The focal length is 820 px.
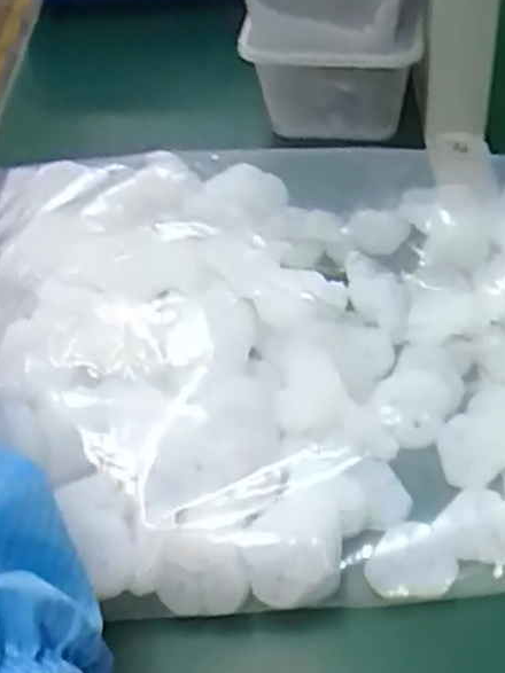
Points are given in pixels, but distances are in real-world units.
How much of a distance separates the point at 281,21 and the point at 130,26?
214mm

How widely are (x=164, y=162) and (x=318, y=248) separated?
103 millimetres

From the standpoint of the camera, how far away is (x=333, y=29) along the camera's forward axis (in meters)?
0.521

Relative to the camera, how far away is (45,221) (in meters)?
0.436

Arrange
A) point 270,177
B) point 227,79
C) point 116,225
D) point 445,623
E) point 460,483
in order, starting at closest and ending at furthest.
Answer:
point 445,623, point 460,483, point 116,225, point 270,177, point 227,79

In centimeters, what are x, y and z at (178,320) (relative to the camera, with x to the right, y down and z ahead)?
(-3.0, -0.5, 36.4)

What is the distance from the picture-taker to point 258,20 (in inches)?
20.86

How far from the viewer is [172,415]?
0.354 metres

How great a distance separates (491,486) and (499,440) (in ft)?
0.077

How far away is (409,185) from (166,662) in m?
0.289

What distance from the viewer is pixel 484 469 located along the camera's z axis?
0.360 metres

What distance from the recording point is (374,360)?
40.5cm

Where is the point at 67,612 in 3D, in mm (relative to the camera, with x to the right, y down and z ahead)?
(-58, 88, 257)

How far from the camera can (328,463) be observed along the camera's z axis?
0.347 metres

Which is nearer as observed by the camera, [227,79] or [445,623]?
[445,623]

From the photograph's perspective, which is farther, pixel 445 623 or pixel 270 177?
pixel 270 177

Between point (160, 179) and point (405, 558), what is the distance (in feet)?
0.784

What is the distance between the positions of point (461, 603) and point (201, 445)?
127 millimetres

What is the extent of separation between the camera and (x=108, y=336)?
1.189ft

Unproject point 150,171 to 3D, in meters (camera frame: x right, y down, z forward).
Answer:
(-0.050, -0.082, 0.460)

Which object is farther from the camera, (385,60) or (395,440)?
(385,60)

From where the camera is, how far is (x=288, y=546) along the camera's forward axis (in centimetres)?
32.5

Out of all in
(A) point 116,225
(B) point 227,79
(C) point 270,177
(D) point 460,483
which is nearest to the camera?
(D) point 460,483
